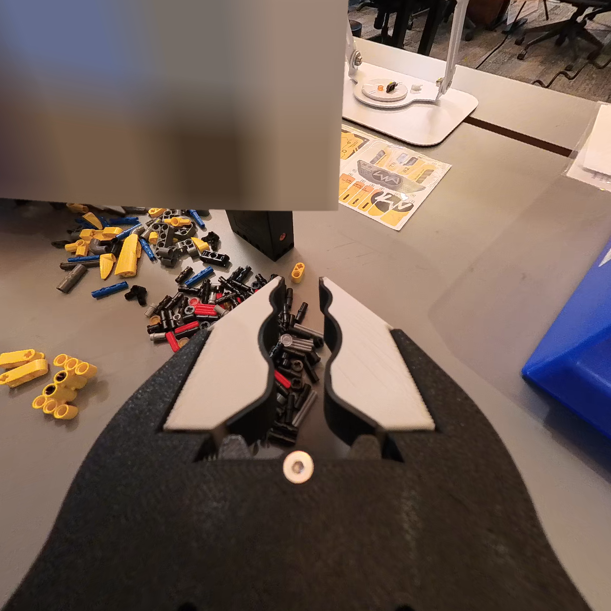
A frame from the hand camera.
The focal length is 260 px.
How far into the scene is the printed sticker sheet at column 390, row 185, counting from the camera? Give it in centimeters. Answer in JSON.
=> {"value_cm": 26.6}
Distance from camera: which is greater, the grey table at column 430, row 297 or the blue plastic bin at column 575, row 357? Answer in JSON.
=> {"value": "grey table"}
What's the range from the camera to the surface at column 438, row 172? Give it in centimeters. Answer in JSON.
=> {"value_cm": 27.9}
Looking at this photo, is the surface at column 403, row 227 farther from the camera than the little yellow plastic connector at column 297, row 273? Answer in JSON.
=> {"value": true}
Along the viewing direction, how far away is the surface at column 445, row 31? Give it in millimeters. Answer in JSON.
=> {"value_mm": 2543}
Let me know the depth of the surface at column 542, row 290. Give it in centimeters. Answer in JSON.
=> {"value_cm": 20.1}
